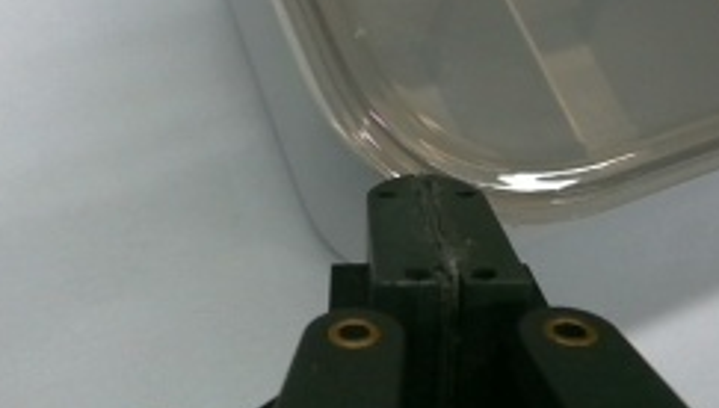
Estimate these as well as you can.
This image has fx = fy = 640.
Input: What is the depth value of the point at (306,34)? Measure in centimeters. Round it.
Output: 12 cm
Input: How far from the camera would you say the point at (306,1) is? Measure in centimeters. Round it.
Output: 12 cm
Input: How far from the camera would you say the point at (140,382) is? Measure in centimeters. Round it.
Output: 17 cm
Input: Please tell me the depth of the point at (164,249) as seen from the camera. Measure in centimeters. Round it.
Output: 18 cm
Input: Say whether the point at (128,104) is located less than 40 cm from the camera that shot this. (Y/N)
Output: Y
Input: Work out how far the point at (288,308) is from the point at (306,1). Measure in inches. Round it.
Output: 4 in
